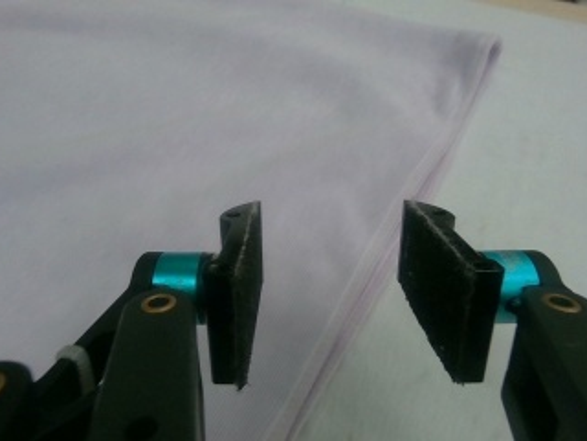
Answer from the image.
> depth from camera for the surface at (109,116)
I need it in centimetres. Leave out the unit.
22.4
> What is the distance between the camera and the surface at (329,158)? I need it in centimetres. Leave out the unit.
19.9
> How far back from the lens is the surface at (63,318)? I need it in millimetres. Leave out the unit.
152
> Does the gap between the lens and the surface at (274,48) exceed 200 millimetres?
yes
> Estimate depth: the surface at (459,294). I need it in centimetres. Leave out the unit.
7.5
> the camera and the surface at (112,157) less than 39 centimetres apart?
yes
